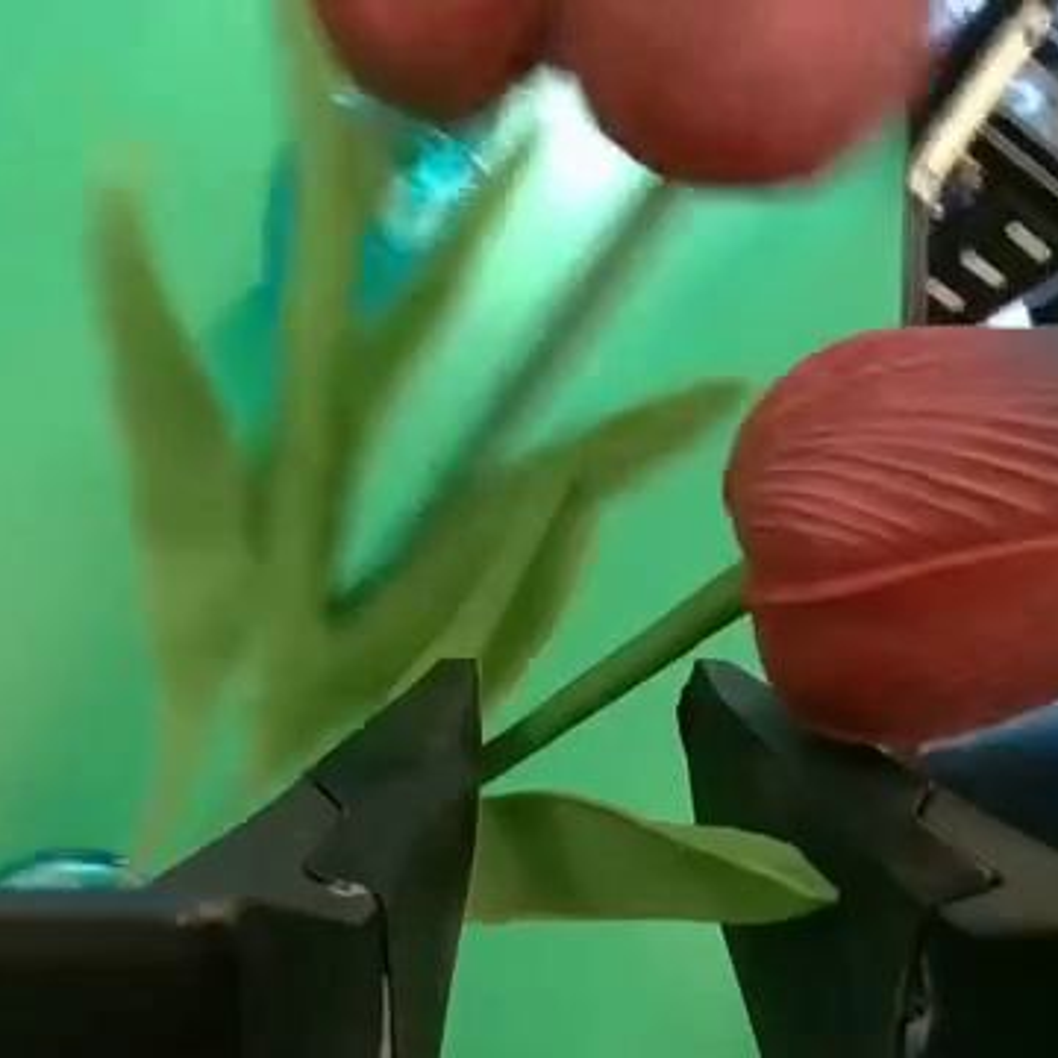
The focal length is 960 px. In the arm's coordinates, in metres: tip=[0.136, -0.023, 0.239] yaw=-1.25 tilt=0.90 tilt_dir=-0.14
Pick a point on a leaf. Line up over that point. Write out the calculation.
Leaf: pixel (747, 886)
Where the gripper would land: (555, 704)
Offset right in the picture: about -0.002 m
Offset up in the picture: about -0.022 m
Picture right, in the arm's axes = (cos(yaw), sin(yaw)) = (cos(-1.25), sin(-1.25)) = (0.315, -0.949)
Picture up, in the arm's axes = (-sin(yaw), cos(yaw)) = (0.949, 0.315)
Move = offset right * picture right + offset up * picture up = -0.002 * (0.315, -0.949) + (-0.022) * (0.949, 0.315) = (-0.022, -0.005) m
Goal = tip + move = (0.136, -0.023) + (-0.022, -0.005) = (0.114, -0.028) m
Distance to move = sqrt((-0.022)^2 + (-0.005)^2) = 0.023 m
Lined up to begin with (within 0.02 m)? 0.023 >= 0.02, so no
